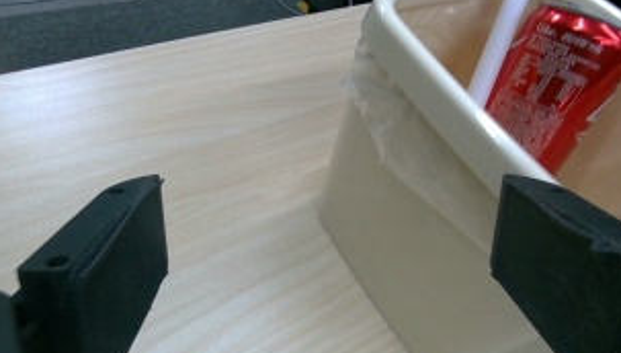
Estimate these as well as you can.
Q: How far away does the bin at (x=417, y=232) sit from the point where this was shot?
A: Approximately 21.1cm
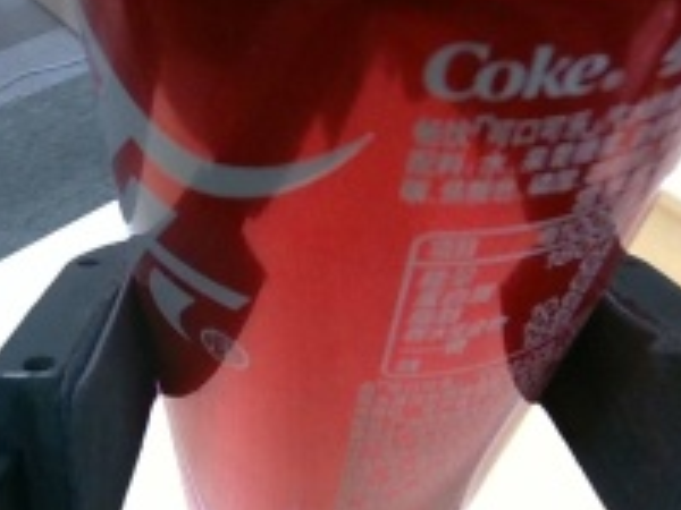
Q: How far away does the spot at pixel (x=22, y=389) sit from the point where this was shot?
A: Approximately 6.6cm
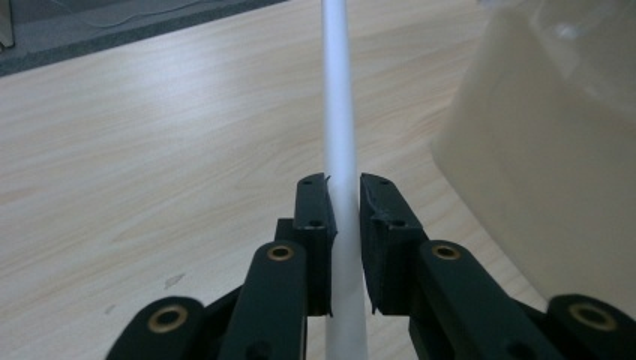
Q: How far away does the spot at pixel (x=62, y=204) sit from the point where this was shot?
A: Approximately 19.1cm
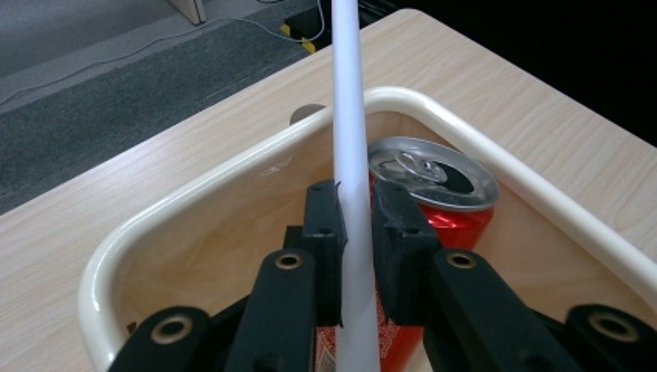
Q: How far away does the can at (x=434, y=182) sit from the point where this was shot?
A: Approximately 11.1cm
